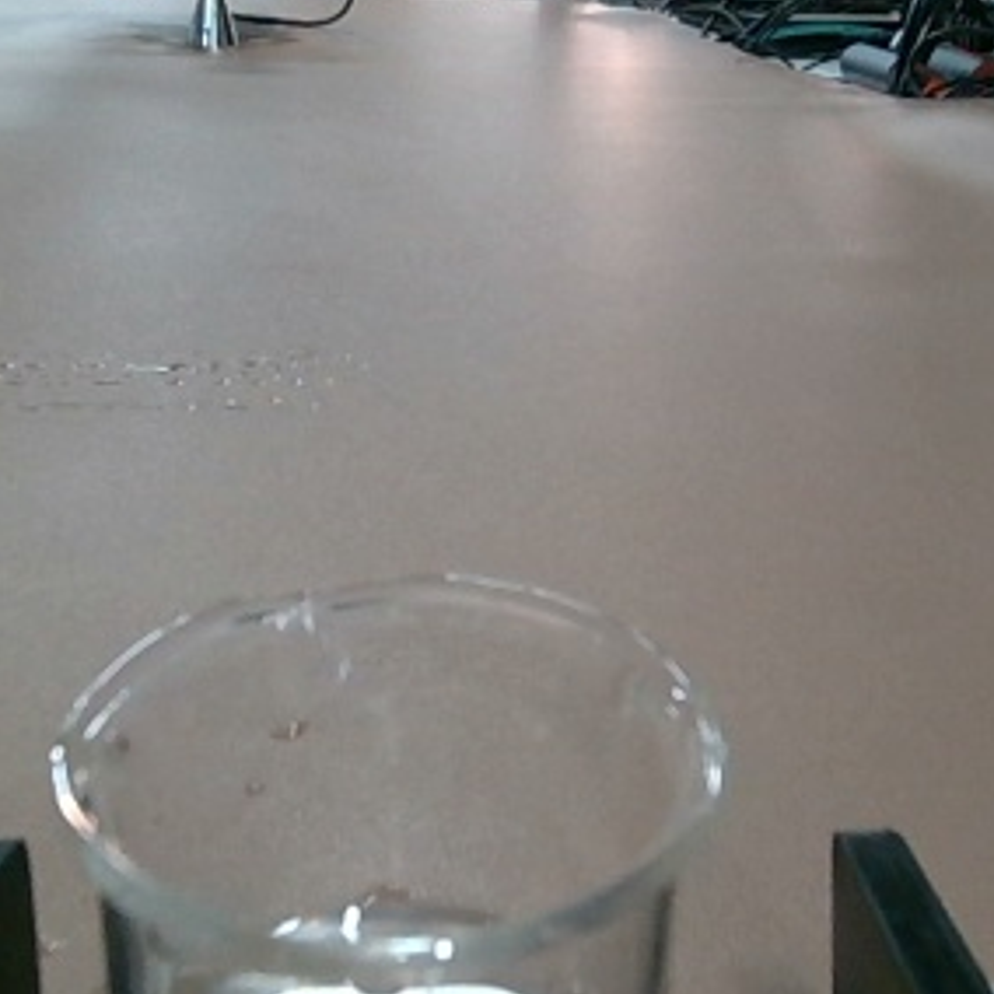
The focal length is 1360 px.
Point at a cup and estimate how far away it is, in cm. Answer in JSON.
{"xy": [386, 820], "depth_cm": 18.2}
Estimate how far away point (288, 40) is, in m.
1.13
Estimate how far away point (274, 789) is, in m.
0.19
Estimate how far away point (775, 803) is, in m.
0.19
